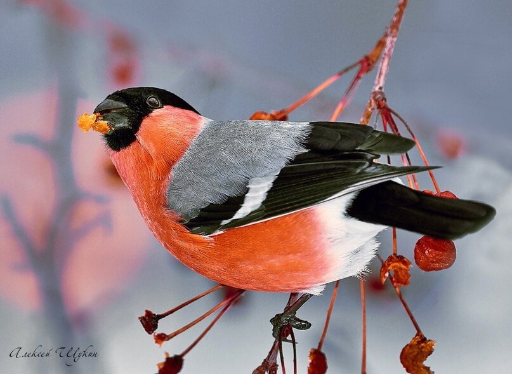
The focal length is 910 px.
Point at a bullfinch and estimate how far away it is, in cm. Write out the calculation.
Location: (269, 192)
Opposite edges: (110, 157), (481, 227)
Size in pixels = sqrt((481 - 110)^2 + (227 - 157)^2) = 378 px
True size ≈ 14.0 cm
Depth = focal length * true size / size in pixels = 910 * 14.0 / 378 = 33.7 cm
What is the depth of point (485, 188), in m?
0.41
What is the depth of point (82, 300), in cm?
42.0
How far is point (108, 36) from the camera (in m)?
0.43
